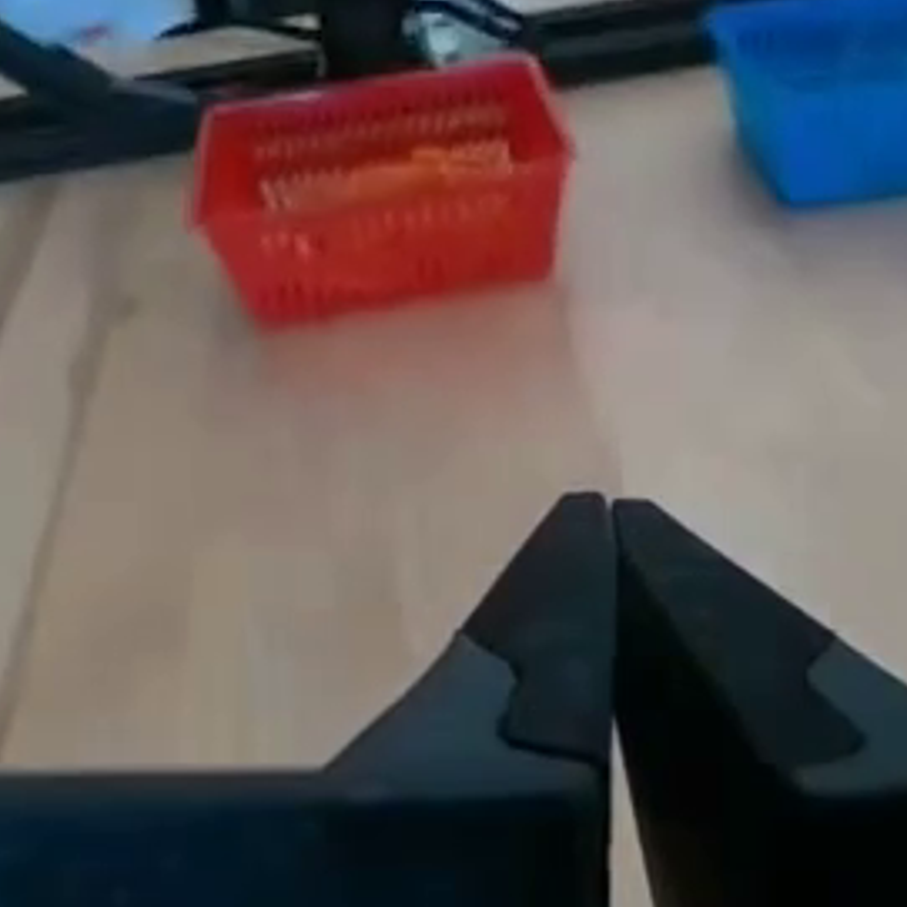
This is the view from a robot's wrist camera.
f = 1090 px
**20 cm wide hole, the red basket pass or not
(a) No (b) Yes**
(b)

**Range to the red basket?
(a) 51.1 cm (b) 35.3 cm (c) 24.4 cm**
(a)

